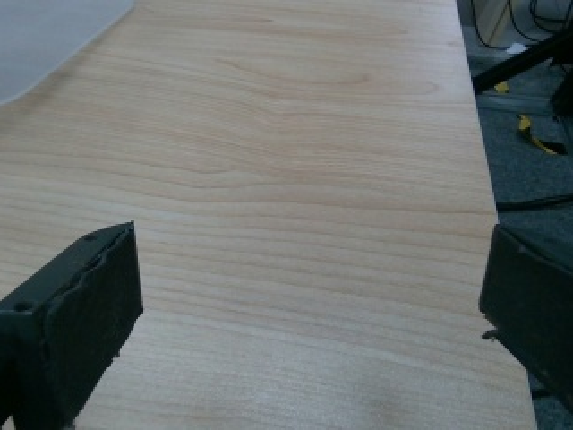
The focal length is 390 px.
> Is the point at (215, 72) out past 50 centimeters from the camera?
No.
